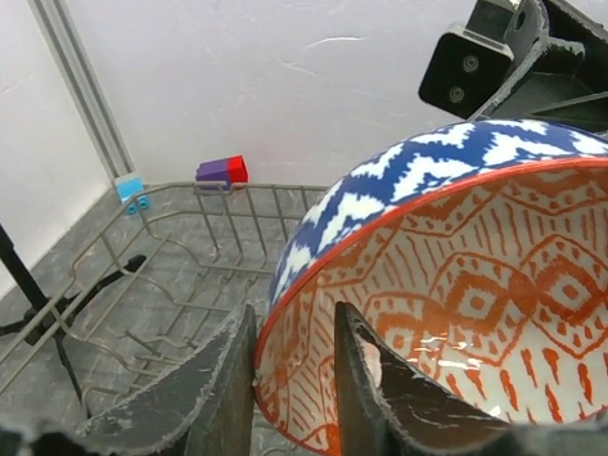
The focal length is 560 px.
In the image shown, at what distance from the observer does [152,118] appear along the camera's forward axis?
75.7cm

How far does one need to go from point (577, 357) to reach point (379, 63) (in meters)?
0.495

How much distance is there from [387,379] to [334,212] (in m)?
0.042

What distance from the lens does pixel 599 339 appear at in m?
0.161

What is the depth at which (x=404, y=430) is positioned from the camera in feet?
0.221

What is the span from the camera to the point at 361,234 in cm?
10.9

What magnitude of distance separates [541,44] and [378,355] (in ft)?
0.508

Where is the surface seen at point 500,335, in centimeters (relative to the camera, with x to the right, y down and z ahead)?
(6.4, 3.5, 17.9)

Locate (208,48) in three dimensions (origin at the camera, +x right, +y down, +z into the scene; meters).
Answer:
(-0.113, -0.213, 0.664)

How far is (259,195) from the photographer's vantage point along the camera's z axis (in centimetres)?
70.3

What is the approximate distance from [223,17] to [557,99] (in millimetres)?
514

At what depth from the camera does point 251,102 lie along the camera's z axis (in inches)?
27.22

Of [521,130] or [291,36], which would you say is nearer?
[521,130]

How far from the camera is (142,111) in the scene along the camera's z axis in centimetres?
75.4

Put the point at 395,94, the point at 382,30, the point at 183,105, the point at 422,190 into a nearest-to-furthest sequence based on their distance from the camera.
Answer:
the point at 422,190, the point at 382,30, the point at 395,94, the point at 183,105

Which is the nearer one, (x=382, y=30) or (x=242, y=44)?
(x=382, y=30)

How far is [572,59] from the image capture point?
21.1 centimetres

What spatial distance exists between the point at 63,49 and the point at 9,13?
0.245ft

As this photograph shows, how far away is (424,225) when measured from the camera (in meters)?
0.169

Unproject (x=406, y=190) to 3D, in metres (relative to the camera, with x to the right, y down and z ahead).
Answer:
(0.020, -0.007, 0.109)

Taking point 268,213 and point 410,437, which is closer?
point 410,437

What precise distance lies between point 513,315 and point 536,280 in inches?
0.55

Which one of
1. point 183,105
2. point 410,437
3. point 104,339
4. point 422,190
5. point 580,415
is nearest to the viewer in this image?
point 410,437
